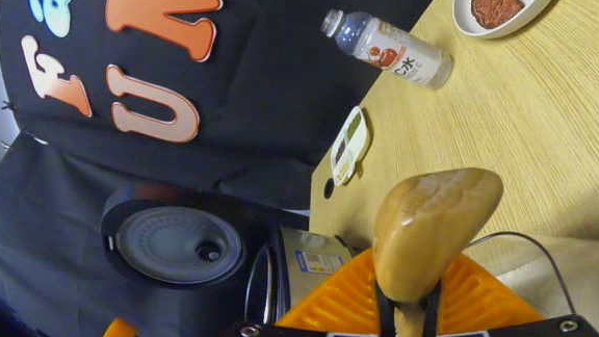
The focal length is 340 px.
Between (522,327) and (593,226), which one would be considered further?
(593,226)

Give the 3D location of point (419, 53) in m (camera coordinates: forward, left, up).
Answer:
(0.378, -0.150, 0.165)

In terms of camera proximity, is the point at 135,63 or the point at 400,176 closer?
the point at 400,176

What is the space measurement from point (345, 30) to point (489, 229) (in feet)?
1.02

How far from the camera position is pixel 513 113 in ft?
0.90

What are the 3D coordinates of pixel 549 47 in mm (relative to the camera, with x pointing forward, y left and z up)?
(232, -238, 125)

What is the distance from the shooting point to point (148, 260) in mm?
470

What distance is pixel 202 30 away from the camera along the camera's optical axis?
2.185 ft

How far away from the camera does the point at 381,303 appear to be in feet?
0.34

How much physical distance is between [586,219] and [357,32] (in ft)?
1.12

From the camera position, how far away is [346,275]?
12.2cm

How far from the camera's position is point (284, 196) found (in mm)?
1083

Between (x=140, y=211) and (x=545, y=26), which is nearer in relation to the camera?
(x=545, y=26)

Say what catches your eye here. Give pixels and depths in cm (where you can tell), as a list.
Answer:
- spoon bowl (433, 223): 8.7 cm
- beige container (589, 297)

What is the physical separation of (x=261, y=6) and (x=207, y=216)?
1.534 ft

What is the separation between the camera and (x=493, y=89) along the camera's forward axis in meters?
0.31

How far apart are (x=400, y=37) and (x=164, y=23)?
0.56 meters

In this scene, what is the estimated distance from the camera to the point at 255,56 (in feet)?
2.33
